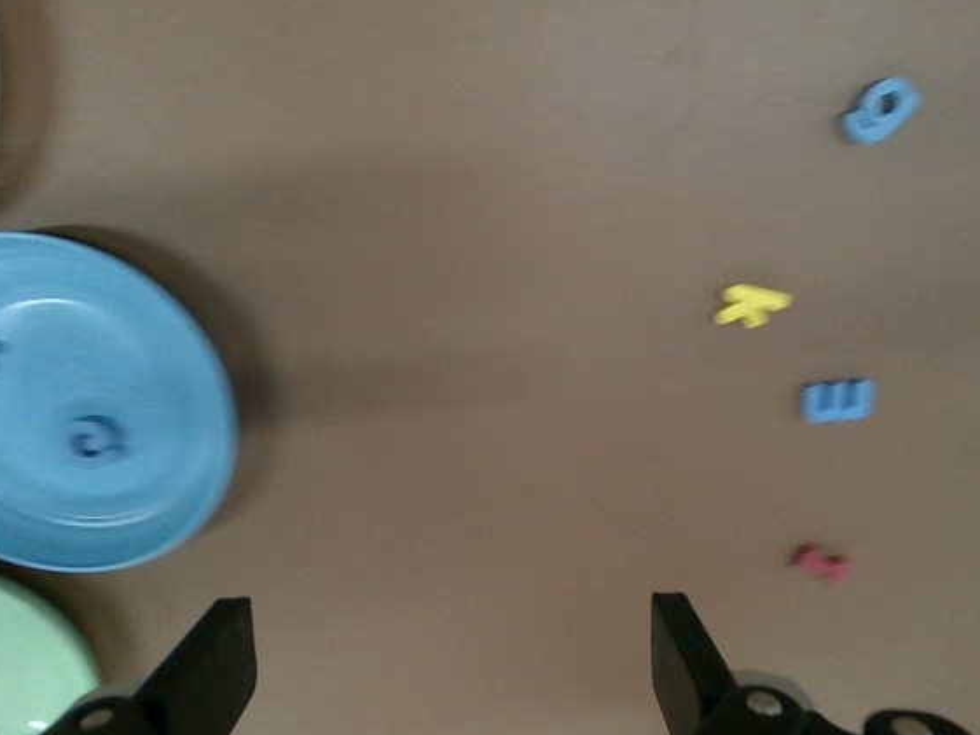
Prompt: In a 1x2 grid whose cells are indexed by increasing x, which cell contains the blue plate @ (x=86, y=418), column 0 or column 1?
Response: column 0

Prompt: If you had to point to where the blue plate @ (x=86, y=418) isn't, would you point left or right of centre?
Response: right

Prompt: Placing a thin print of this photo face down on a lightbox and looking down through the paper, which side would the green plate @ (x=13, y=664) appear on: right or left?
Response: right

